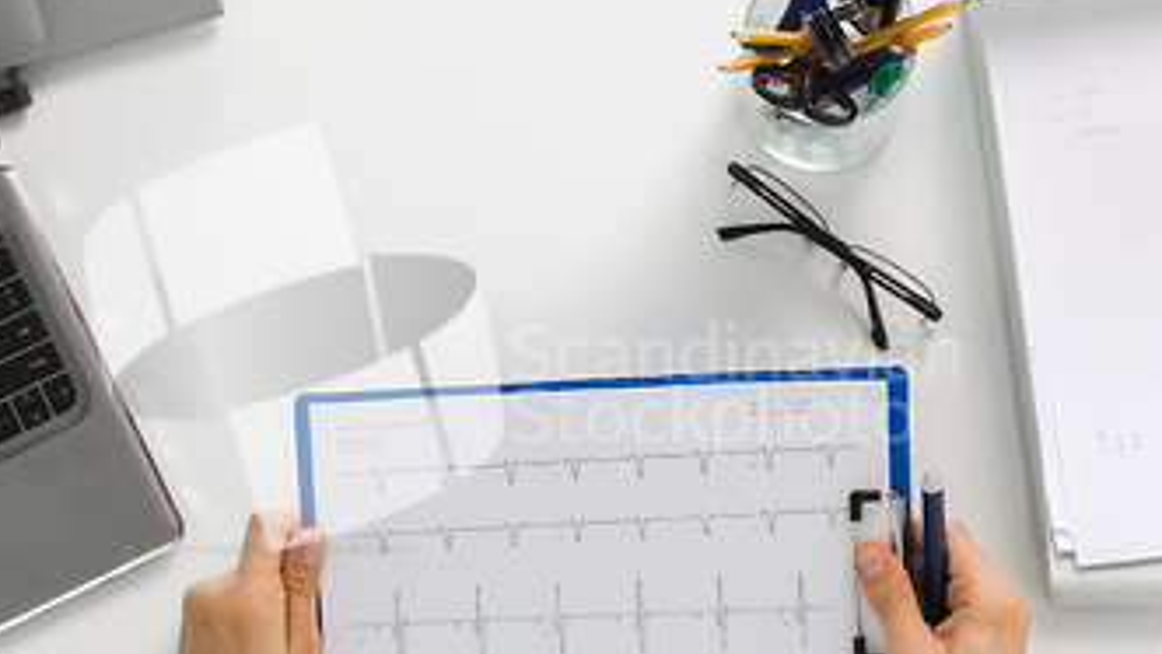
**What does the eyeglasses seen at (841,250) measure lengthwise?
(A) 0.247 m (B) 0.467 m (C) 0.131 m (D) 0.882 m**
(C)

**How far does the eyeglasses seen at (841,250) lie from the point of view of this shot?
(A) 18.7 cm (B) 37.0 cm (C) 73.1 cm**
(C)

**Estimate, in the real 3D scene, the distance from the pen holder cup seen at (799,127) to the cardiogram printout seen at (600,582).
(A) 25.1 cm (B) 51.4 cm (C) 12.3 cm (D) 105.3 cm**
(A)

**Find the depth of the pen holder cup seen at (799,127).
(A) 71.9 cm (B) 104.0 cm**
(A)

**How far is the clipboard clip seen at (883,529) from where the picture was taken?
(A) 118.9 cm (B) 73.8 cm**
(B)

